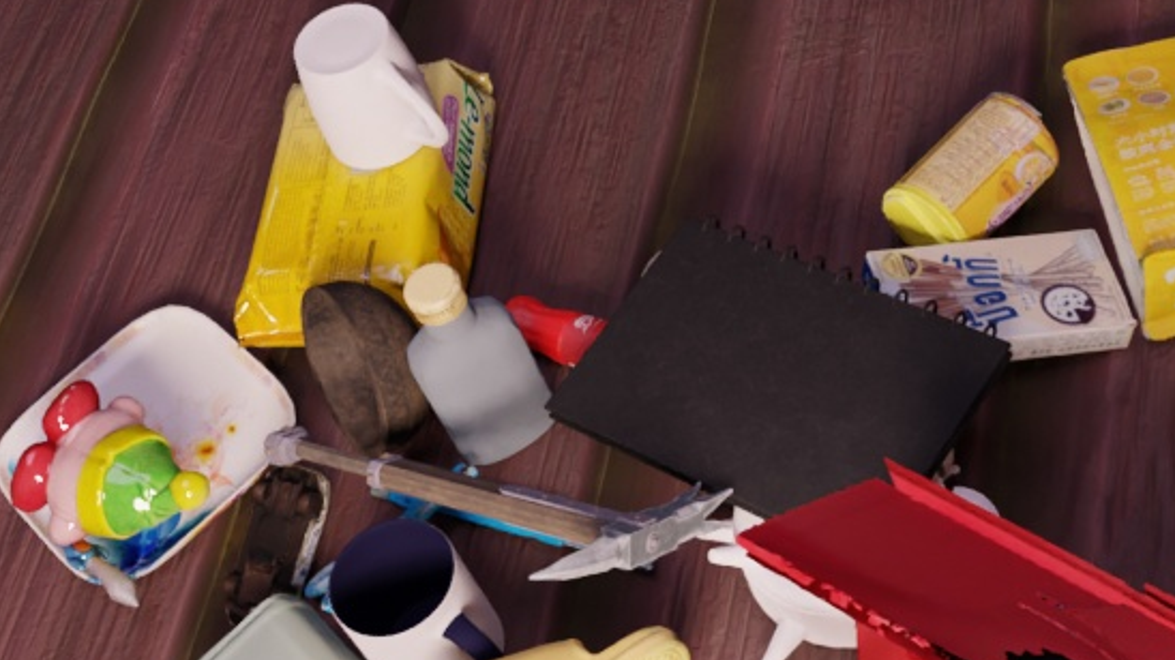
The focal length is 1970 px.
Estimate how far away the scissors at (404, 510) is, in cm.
122.7
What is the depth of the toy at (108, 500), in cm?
127.8
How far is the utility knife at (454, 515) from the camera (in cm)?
124.4
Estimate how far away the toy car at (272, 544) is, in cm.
126.6
